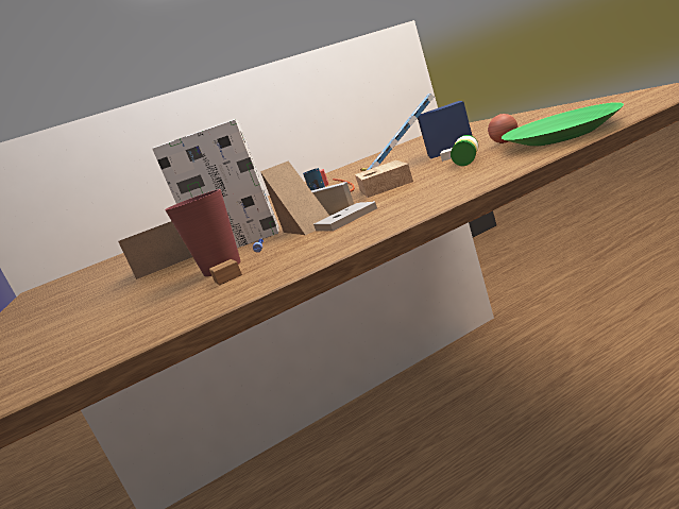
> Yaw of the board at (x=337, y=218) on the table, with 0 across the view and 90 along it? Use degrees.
37 deg.
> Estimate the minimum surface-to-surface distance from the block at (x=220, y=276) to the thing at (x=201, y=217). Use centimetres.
3.4 cm.
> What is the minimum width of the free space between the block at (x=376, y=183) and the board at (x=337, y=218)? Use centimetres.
8.4 cm.
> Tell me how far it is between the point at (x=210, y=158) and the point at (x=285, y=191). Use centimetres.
13.8 cm.
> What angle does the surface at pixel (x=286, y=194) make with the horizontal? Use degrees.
51 deg.
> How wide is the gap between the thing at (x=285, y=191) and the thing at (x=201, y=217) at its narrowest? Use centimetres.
9.8 cm.
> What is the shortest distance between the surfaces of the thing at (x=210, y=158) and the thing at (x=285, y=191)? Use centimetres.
1.1 cm.
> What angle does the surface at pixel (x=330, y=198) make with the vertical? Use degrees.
0 deg.
